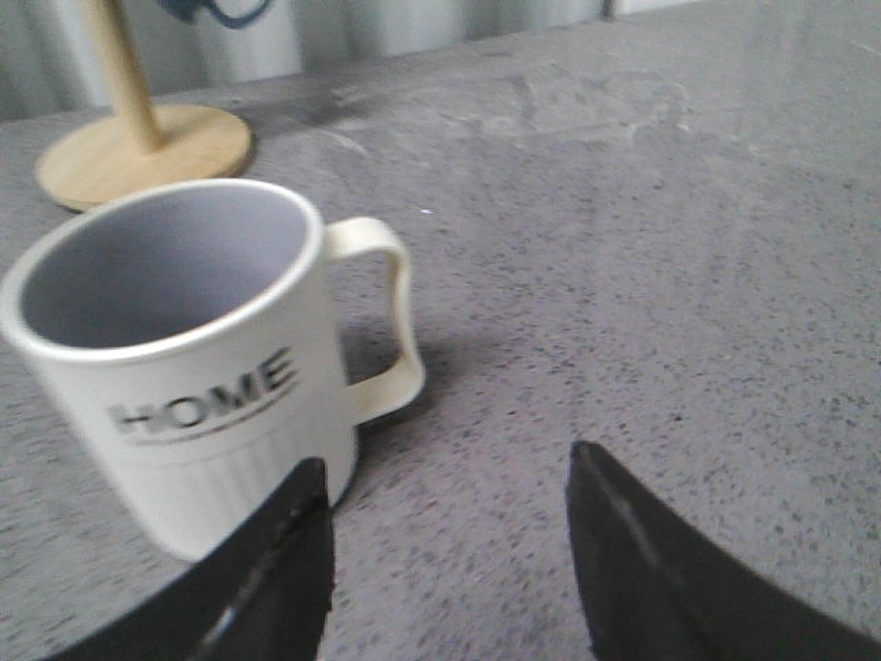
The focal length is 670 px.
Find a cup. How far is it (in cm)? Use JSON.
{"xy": [170, 316], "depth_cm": 21.0}
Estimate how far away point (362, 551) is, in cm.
20.8
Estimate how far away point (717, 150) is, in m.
0.382
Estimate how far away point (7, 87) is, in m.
0.516
